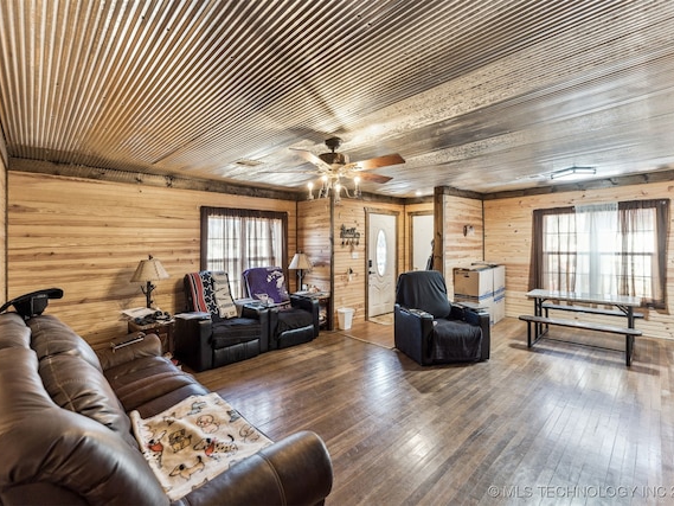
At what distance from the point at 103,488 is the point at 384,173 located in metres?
4.32

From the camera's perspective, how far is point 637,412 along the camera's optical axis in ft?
9.40

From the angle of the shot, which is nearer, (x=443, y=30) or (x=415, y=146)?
(x=443, y=30)

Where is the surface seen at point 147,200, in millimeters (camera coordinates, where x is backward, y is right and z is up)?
(-4235, -2487, 685)

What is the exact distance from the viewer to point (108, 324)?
155 inches

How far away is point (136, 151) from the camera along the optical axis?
3.25 m

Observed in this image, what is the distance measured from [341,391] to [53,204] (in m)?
3.72

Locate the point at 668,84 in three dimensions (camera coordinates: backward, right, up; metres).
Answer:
(-2.10, 2.04, 1.04)

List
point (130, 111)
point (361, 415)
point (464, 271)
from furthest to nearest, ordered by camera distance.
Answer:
point (464, 271), point (361, 415), point (130, 111)

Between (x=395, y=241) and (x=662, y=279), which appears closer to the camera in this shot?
(x=662, y=279)

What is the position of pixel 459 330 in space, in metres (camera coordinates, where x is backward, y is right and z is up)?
(-3.96, 1.44, -0.91)

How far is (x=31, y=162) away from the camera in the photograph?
3405mm

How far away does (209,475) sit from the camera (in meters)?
1.39

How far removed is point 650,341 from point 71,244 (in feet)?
25.5

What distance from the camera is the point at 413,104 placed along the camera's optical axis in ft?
7.64

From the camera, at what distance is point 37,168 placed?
11.3 ft

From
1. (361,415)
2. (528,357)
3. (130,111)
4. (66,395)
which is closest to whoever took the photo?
(66,395)

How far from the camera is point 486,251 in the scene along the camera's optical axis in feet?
22.0

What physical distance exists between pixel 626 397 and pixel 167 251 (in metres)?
5.31

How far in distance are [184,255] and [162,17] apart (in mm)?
3654

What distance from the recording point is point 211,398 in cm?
206

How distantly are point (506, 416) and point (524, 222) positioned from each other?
4398 mm

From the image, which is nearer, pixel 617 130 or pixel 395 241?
pixel 617 130
